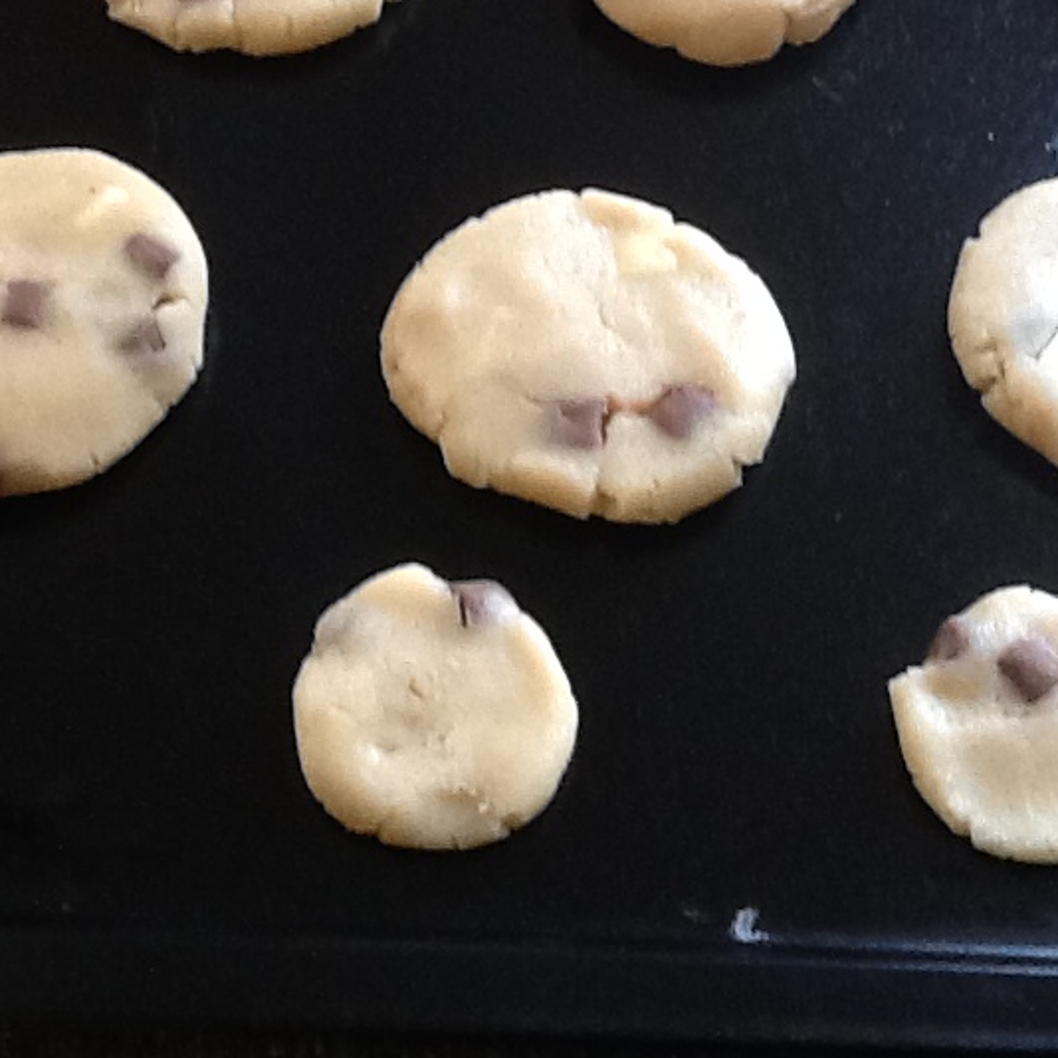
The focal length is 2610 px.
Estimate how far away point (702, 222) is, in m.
0.50
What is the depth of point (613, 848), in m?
0.44
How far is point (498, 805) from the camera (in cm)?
44.0
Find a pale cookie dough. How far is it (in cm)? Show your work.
Pixel: (591, 357)
Endpoints: (389, 317), (785, 393)
Size in the image = √((785 − 389)² + (393 − 317)²) = 403 px
Actual size ≈ 7.4 cm
Depth = focal length × actual size ÷ size in the image = 2610 × 7.4 ÷ 403 = 47.9 cm
